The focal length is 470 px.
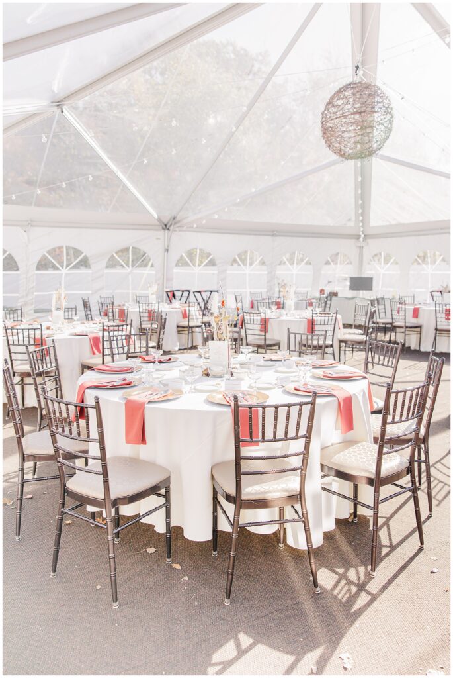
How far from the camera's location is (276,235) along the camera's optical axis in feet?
50.2

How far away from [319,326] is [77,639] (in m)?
6.30

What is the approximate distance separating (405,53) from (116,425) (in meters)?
9.36

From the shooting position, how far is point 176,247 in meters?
14.0

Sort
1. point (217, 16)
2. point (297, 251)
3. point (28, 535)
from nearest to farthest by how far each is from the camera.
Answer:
point (28, 535)
point (217, 16)
point (297, 251)

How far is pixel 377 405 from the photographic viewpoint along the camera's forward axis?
387 centimetres

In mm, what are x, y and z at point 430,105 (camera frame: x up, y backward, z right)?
(5045, -10094, 4408)

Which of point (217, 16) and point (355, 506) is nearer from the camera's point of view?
point (355, 506)

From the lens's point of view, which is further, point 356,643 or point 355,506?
point 355,506

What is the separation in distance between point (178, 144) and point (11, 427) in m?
7.23

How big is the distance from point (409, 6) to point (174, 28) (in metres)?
4.42

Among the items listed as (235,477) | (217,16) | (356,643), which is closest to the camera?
(356,643)

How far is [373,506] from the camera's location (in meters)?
2.79

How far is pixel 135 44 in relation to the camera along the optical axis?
5527mm

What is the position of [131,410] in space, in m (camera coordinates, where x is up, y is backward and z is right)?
(-0.43, -2.79, -0.57)

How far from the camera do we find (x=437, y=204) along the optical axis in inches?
517

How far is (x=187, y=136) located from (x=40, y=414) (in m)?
7.57

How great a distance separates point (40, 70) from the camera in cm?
489

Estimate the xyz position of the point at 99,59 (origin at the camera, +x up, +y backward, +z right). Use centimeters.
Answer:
(333, -556, -151)

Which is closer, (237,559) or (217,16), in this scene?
(237,559)

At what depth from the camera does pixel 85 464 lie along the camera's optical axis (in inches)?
132

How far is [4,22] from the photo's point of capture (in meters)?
3.33

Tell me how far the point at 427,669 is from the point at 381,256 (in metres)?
15.5
